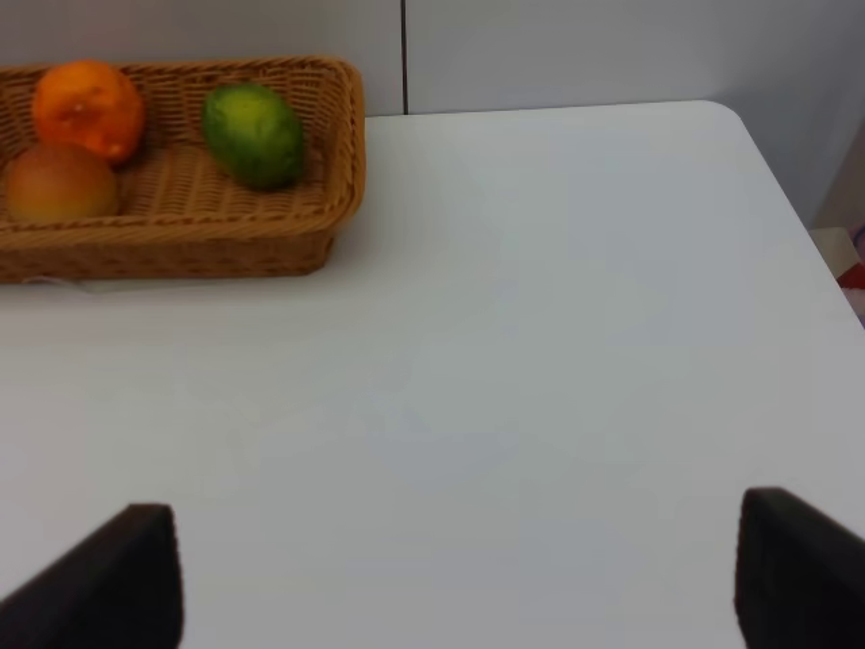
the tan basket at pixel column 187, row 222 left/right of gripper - left
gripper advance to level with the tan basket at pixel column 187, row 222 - 37.0 centimetres
